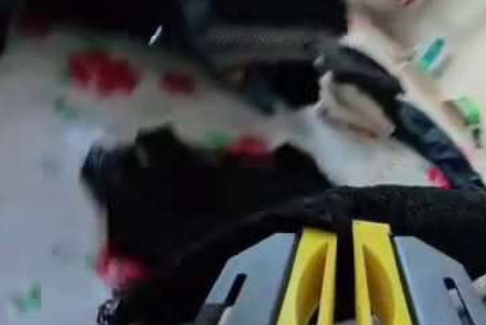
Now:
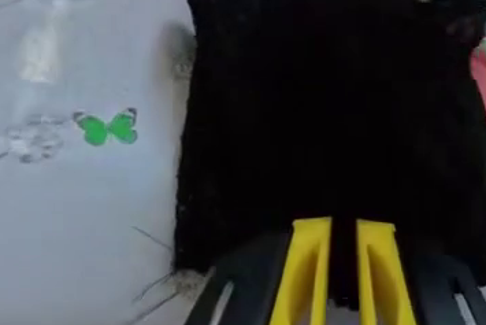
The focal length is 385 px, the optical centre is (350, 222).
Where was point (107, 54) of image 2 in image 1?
[10, 264]
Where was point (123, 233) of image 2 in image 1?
out of view
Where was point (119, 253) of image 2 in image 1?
out of view
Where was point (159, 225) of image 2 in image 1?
out of view
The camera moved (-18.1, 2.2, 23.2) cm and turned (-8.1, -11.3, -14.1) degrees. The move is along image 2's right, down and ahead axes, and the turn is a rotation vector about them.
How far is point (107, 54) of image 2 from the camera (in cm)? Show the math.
In image 1: (10, 264)
Lens distortion: too large to triangulate
Estimated depth ≈ 25.0 cm
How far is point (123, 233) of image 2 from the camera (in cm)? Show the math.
In image 1: out of view, so can't triangulate
Estimated depth ≈ 21.9 cm
